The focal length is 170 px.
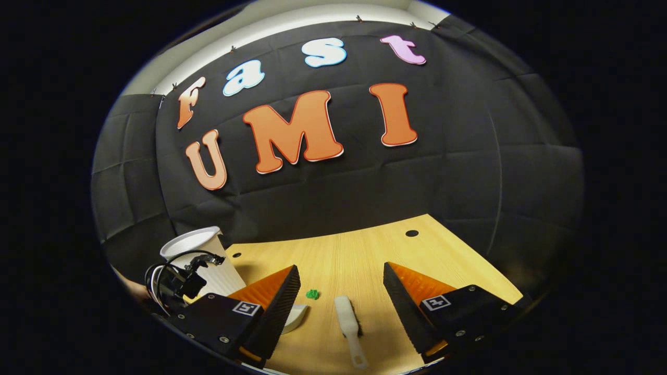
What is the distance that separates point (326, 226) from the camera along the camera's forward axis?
70.1 centimetres

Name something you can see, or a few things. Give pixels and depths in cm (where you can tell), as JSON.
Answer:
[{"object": "dustpan", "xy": [296, 316]}, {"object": "worktop", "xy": [365, 250], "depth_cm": 55.9}, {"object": "green scrap", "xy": [312, 294], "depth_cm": 37.1}, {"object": "garbage bin", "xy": [220, 276], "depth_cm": 30.0}, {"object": "small broom", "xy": [348, 325]}]

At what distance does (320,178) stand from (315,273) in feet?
1.265

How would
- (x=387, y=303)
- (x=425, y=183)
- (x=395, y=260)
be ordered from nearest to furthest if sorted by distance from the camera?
(x=387, y=303) → (x=395, y=260) → (x=425, y=183)

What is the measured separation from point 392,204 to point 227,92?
0.924m

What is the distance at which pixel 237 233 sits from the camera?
719 mm

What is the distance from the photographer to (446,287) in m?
0.078

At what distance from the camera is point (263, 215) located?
0.679m

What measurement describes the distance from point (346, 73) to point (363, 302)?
852 mm

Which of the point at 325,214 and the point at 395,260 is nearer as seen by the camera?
the point at 395,260

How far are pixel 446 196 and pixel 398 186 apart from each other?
272 millimetres

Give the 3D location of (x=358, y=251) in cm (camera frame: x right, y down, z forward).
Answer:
(8.8, 24.2, 55.6)

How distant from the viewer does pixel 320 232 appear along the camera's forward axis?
0.711m

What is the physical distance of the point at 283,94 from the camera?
0.515 m

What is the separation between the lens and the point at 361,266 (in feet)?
1.544

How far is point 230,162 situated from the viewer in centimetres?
58.9

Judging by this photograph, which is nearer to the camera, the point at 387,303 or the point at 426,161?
the point at 387,303

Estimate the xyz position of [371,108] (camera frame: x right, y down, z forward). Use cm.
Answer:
(14.1, -35.2, 54.1)
